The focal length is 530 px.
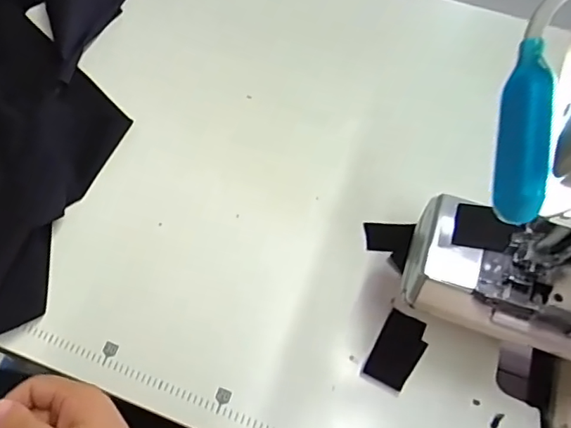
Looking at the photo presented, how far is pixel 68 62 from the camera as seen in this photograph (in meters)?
0.53

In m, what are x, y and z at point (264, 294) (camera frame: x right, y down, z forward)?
(-0.019, 0.070, 0.457)

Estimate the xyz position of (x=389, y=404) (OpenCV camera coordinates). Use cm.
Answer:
(7.9, 14.8, 42.2)

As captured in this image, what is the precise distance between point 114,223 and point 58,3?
25.9cm

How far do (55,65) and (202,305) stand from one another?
11.38 inches

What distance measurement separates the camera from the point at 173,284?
47.1 cm

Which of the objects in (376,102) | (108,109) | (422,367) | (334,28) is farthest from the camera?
(334,28)

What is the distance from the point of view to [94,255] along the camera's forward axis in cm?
46.9

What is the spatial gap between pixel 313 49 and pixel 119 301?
36.8cm

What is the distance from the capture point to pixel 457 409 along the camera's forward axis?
43.3 centimetres

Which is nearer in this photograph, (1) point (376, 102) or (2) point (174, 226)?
(2) point (174, 226)

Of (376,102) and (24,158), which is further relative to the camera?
(376,102)

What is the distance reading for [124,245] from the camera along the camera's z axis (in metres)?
0.48

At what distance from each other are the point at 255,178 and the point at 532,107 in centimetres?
29.1

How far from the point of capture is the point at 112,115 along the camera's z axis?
51.8cm

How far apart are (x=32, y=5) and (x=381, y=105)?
41.3 centimetres

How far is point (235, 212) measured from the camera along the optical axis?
49.1 cm

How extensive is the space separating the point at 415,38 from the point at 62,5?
383 mm

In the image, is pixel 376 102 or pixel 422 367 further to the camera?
pixel 376 102

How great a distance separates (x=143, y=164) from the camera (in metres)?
0.51

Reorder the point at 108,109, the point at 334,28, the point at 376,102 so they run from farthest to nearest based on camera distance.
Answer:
the point at 334,28 > the point at 376,102 > the point at 108,109

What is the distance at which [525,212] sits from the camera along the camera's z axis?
0.815ft

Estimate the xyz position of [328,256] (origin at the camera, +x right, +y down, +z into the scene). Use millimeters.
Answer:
(37, 37, 475)
